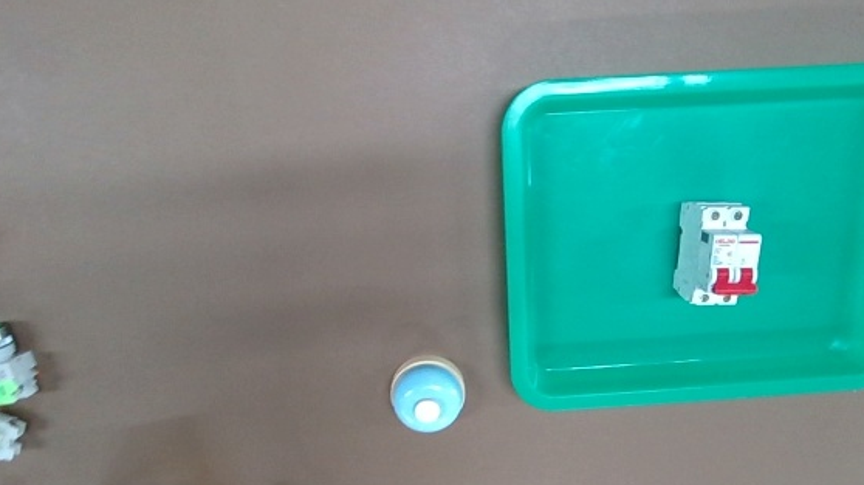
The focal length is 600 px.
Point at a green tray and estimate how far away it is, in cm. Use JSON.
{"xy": [826, 147], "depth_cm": 48.0}
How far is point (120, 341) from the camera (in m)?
0.51
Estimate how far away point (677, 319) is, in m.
0.52
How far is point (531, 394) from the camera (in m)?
0.51
